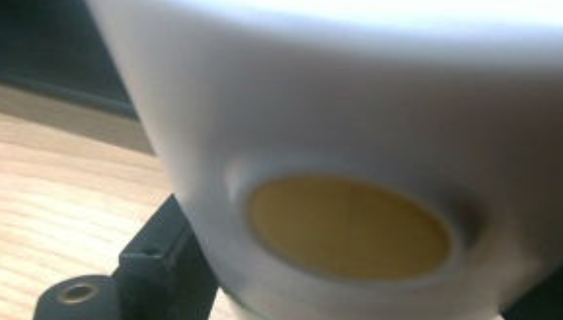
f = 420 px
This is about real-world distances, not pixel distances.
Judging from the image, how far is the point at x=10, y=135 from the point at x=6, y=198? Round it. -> Approximately 3 cm
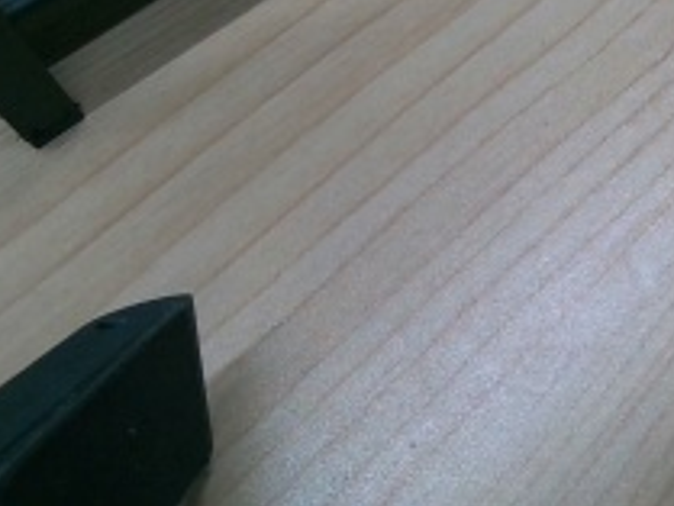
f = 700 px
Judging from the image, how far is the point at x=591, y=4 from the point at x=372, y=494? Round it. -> Approximately 7 cm
